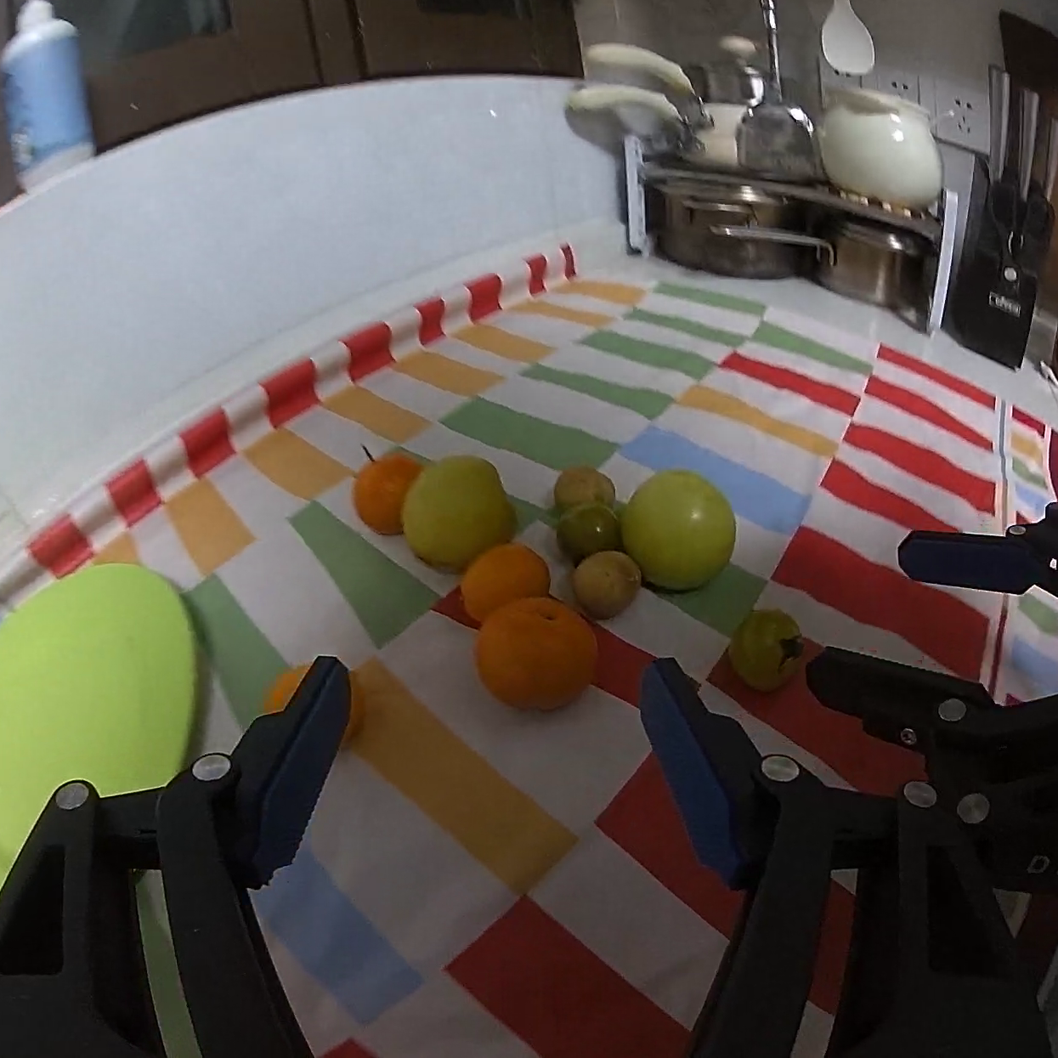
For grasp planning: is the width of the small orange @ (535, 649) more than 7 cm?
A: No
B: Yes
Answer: A
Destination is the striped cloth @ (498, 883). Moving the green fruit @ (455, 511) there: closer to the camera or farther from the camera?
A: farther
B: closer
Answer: B
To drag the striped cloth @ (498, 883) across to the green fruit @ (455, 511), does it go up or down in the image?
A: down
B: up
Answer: B
